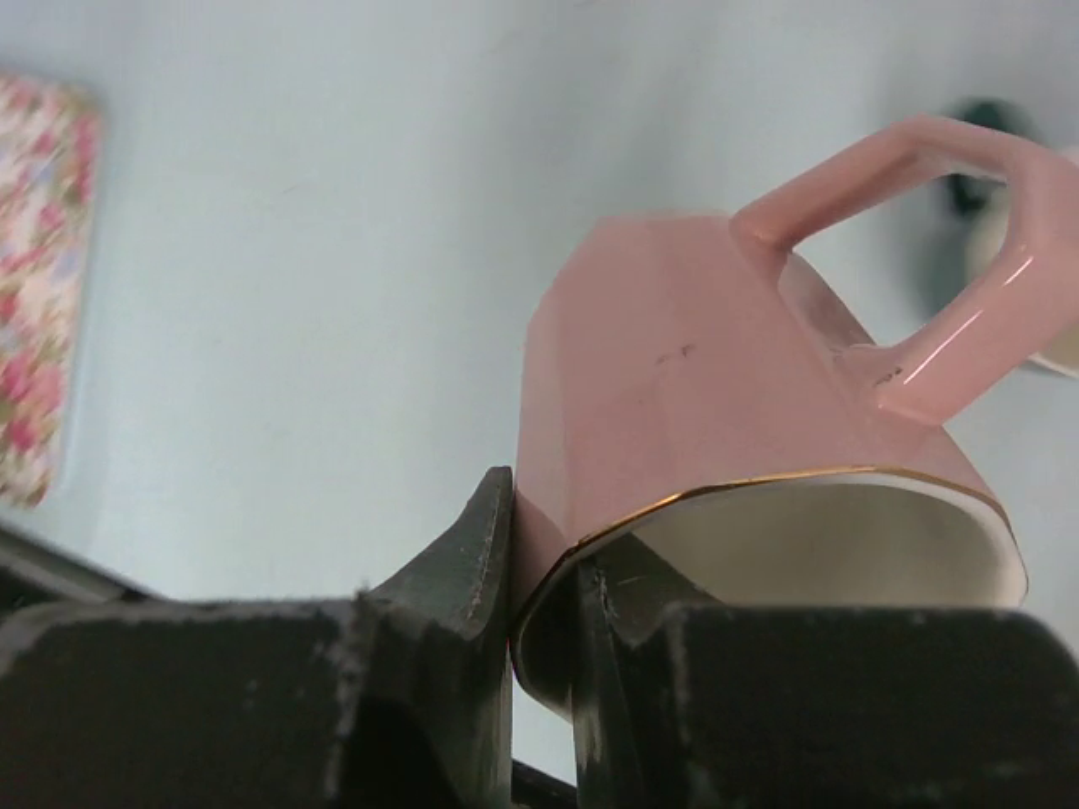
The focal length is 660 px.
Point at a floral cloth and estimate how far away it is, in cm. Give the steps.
Position in the image: (51, 125)
Opposite edges: (49, 83), (49, 482)
Size in pixels = 482 - 83 = 399 px
True size ≈ 28.0 cm
Distance from the camera = focal length · true size / size in pixels = 660 · 28.0 / 399 = 46.3 cm
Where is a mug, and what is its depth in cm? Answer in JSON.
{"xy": [713, 413], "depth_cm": 9.5}
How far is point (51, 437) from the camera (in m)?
0.479
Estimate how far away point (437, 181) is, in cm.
39.4
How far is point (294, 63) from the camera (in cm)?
40.6
